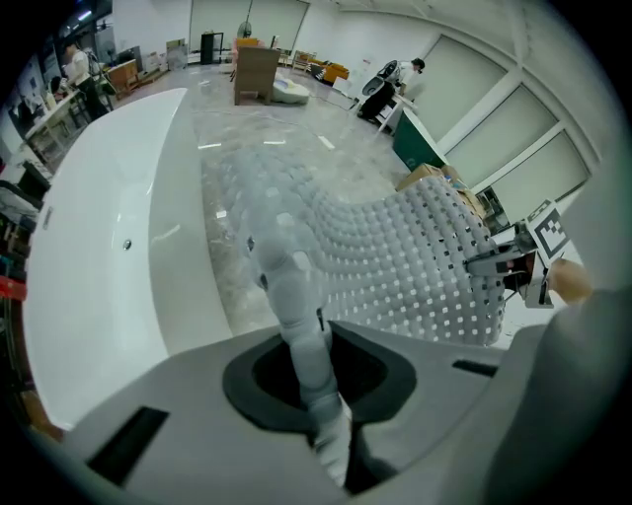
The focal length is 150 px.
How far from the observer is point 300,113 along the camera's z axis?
163.8 cm

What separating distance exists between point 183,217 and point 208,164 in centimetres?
75.9

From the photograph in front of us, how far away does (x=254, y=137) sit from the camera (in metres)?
1.18

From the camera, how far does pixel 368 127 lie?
7.305 feet

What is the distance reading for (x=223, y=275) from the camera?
0.73 m

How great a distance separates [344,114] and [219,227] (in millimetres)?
2906

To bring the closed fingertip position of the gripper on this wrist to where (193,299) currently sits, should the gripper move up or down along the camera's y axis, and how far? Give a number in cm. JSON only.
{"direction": "down", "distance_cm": 11.6}

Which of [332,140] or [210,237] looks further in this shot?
[332,140]

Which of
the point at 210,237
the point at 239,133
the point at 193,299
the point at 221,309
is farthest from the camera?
the point at 239,133

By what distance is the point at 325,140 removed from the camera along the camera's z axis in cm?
150.6

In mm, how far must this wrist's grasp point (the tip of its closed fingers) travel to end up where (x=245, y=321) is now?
744

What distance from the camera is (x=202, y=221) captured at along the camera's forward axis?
776 millimetres

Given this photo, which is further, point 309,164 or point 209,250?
point 309,164

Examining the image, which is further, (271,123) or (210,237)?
(271,123)

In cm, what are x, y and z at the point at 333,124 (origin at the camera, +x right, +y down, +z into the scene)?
(27.1, -183.9, 177.8)

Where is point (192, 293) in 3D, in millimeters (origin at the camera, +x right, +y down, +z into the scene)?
(-432, 150, 432)

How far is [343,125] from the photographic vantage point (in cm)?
186.7

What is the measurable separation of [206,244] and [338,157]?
4.847ft

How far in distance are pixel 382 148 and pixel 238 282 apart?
267.4 cm

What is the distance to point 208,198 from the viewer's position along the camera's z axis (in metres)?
0.84

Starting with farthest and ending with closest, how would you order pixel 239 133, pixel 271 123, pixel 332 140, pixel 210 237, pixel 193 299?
pixel 332 140, pixel 271 123, pixel 239 133, pixel 210 237, pixel 193 299

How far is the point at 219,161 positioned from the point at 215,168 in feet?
0.28

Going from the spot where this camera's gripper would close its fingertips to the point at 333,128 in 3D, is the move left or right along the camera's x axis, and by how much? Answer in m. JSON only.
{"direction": "right", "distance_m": 0.251}

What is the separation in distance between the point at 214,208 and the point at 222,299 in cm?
56.8

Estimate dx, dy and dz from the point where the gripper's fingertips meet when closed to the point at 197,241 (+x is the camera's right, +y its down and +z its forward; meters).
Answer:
(-0.576, -0.102, 0.505)

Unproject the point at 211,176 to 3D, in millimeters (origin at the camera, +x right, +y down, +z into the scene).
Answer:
(-752, -553, 902)

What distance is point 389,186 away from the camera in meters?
1.57
